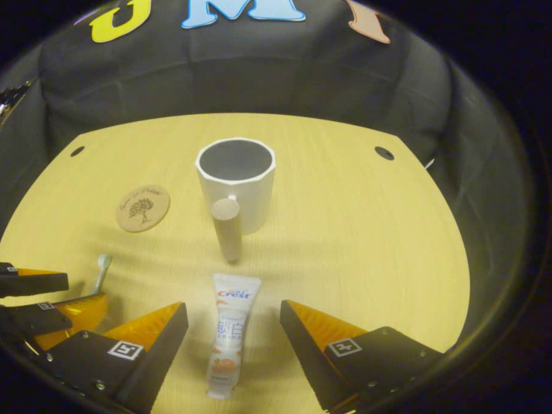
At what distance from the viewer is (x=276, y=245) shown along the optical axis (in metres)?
0.234

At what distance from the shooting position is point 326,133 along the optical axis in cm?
45.7

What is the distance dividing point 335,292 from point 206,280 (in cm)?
14.8

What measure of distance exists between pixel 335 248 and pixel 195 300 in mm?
179

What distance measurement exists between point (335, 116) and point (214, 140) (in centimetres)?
42.4

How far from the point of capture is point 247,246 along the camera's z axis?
228 mm

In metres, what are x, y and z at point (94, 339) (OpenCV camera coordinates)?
(-0.080, 0.070, 0.040)

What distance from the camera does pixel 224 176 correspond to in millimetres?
237

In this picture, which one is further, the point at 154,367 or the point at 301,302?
the point at 301,302

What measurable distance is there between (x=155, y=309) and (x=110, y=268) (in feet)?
0.305

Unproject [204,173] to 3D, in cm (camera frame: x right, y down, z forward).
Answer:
(-6.0, -3.4, 16.3)

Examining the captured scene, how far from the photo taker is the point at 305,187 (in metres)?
0.310

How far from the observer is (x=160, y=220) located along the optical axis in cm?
23.5

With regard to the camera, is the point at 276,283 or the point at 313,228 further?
the point at 313,228

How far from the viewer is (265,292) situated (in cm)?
19.3

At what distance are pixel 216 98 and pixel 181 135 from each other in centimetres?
24.8

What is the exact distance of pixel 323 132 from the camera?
46.3 cm

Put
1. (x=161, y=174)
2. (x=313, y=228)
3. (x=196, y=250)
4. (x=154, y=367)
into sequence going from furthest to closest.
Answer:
(x=161, y=174) → (x=313, y=228) → (x=196, y=250) → (x=154, y=367)

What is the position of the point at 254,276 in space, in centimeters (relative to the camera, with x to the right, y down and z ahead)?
(-2.1, 8.5, 20.4)

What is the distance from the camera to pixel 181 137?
15.59 inches

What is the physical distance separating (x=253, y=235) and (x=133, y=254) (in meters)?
0.157

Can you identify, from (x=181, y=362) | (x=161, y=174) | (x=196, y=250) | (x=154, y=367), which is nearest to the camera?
(x=154, y=367)
